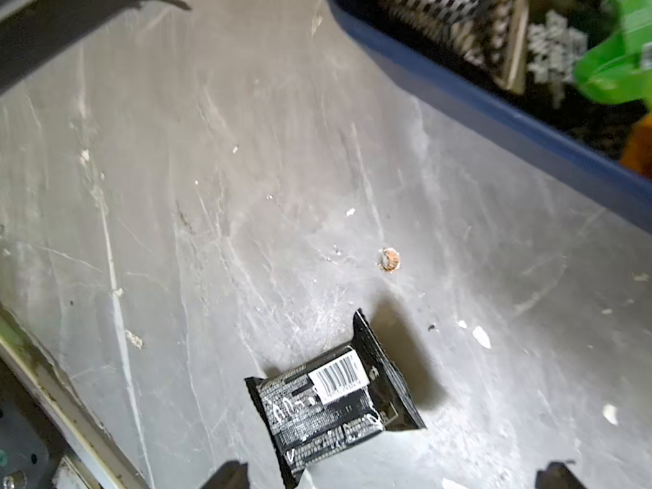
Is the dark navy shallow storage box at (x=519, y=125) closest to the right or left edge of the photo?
Right

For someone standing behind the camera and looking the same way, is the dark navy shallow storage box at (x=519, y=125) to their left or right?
Right

